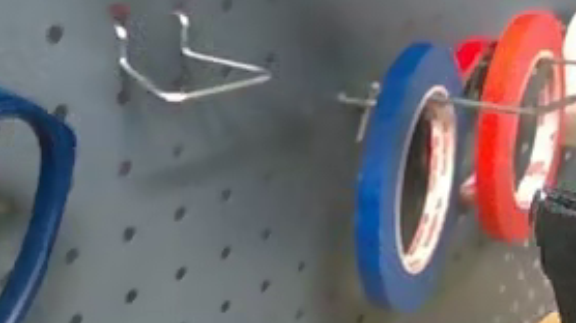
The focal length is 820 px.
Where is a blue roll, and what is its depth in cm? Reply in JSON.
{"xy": [398, 270], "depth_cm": 33.1}
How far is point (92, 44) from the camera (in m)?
0.24
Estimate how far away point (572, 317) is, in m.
0.10
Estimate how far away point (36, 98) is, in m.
0.24
